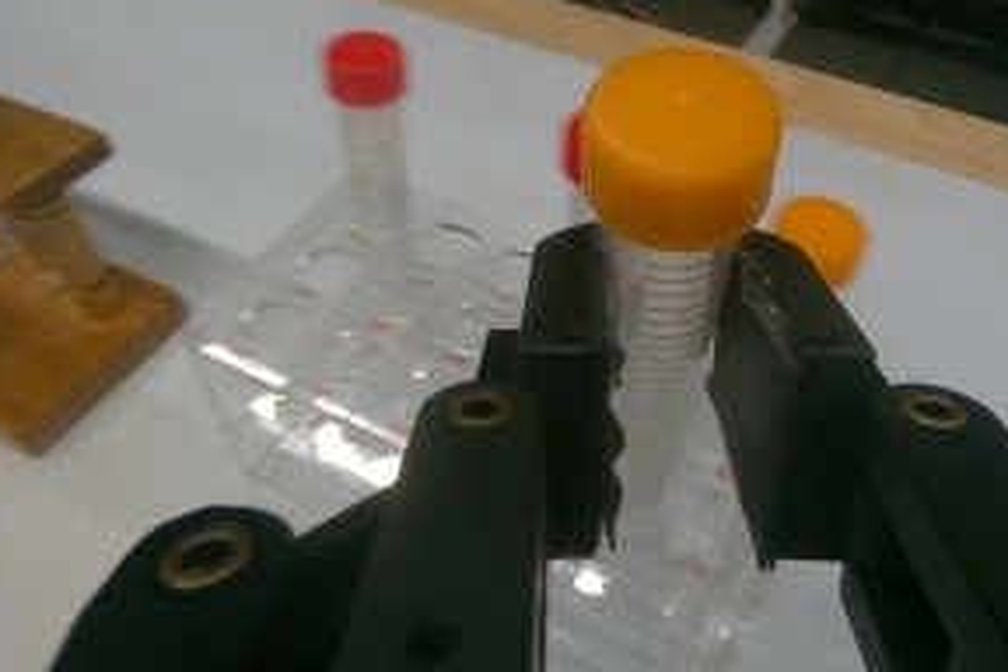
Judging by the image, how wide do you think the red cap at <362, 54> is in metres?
I'd estimate 0.018m.
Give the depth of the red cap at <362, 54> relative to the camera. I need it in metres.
About 0.191m.
